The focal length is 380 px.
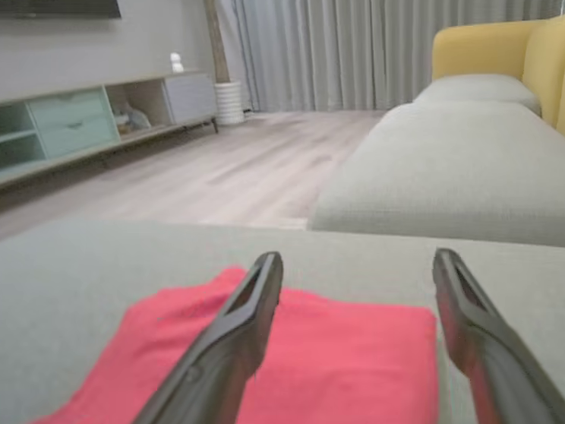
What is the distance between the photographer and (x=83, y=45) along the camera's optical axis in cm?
259.7

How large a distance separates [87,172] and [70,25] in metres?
0.89

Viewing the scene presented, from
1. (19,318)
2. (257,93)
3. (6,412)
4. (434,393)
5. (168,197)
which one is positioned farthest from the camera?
(257,93)

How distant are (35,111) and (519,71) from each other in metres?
2.76

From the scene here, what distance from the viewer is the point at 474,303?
83 mm

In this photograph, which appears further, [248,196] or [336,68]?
[336,68]

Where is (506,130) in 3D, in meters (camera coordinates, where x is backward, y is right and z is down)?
(-0.857, 0.552, -0.207)

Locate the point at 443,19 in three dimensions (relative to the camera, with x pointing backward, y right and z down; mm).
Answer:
(-3106, 1378, -1673)

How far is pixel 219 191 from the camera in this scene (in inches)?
74.08

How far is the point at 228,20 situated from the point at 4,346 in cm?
402.3

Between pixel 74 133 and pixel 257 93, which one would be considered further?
pixel 257 93

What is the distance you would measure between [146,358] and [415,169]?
0.56 m

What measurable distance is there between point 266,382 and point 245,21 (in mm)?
4241

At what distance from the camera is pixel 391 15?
3.29 meters

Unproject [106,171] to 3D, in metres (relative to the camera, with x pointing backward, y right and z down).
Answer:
(-2.500, -1.046, -0.242)

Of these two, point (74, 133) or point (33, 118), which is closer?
point (33, 118)

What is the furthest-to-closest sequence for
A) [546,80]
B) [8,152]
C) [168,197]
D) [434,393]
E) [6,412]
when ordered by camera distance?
[8,152], [168,197], [546,80], [6,412], [434,393]

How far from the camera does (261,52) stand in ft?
13.08

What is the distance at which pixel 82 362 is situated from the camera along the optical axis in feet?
0.98

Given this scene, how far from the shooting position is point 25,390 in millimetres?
285

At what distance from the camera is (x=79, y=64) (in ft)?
8.48

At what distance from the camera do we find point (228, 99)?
347.7cm

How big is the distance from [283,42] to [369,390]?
4.07m
